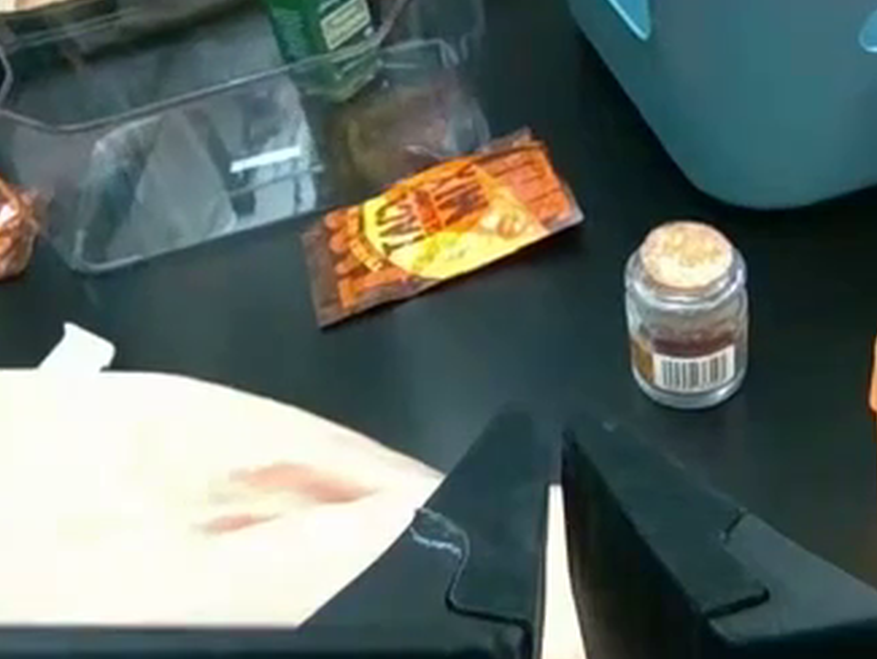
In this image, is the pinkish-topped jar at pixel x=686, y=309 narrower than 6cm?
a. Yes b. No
a
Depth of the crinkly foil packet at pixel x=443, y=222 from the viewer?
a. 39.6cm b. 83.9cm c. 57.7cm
a
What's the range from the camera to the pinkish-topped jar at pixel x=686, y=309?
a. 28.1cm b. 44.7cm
a
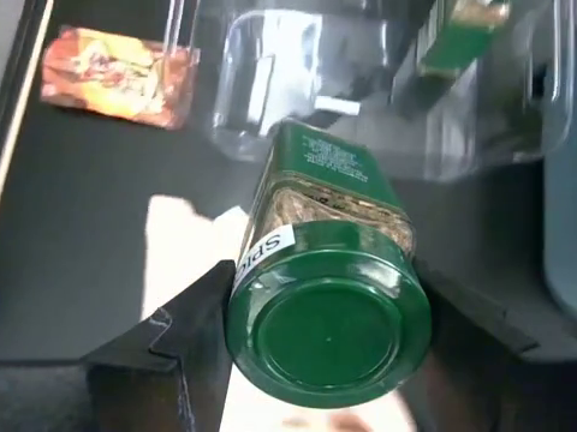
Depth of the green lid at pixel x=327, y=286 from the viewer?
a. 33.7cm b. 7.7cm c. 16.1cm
b
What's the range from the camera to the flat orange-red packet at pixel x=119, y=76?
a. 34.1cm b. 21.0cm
a
